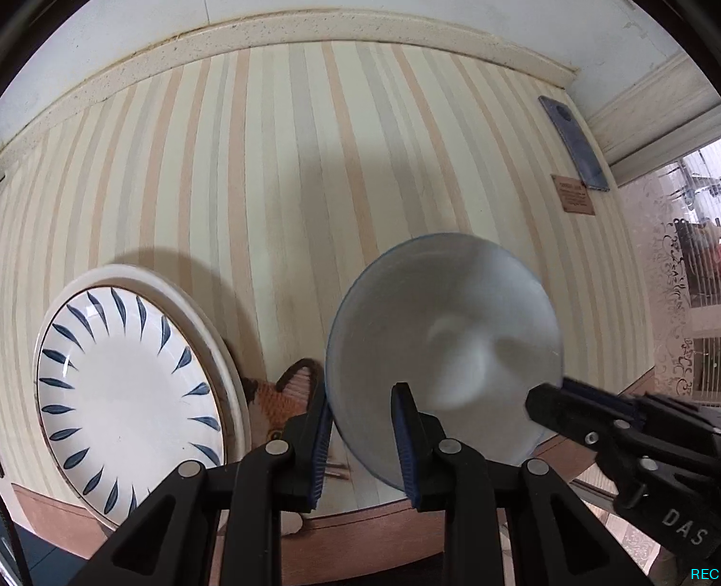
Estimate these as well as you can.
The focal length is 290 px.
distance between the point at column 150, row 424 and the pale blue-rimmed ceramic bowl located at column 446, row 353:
217 millimeters
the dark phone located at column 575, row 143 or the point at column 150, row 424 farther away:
The dark phone located at column 575, row 143
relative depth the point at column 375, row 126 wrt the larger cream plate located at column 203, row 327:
87 millimeters
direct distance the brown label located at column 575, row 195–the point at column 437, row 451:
354 millimeters
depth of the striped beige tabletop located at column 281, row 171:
215 millimeters
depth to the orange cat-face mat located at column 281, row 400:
185 millimeters
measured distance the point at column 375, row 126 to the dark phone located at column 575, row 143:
303 millimeters
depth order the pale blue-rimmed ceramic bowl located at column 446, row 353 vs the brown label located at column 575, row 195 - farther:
The brown label
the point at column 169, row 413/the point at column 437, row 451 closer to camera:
The point at column 437, row 451
